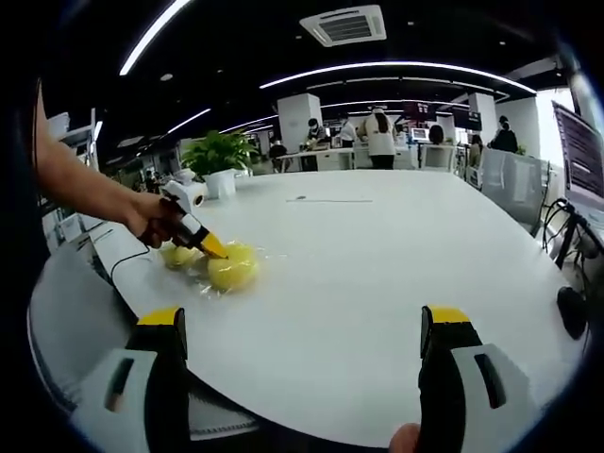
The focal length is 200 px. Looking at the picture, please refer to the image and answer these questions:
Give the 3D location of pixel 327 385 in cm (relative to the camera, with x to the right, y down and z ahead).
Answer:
(2.2, 14.7, 13.4)

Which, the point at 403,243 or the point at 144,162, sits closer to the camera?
the point at 403,243

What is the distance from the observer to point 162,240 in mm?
303

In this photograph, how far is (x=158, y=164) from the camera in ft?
15.86

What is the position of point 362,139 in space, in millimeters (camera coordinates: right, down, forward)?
(861, -1209, 2611)

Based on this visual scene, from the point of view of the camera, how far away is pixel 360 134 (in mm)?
2571

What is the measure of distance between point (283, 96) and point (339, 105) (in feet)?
5.70

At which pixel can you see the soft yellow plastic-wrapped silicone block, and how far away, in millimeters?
(231, 269), 284 millimeters

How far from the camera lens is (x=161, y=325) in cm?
7.1

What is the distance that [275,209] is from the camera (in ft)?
2.04

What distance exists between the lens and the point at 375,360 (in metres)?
0.15

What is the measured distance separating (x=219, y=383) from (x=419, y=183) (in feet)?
2.83

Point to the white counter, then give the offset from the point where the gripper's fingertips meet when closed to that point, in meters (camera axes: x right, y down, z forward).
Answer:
(377,255), offset (0.115, 0.000, 0.189)

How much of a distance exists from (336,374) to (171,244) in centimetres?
40.0

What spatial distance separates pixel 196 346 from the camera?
0.18 metres

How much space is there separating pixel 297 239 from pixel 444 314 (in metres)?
0.35

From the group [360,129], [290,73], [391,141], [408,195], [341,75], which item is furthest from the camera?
[341,75]

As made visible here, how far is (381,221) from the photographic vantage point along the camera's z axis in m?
0.43

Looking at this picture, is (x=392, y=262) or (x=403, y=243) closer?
(x=392, y=262)
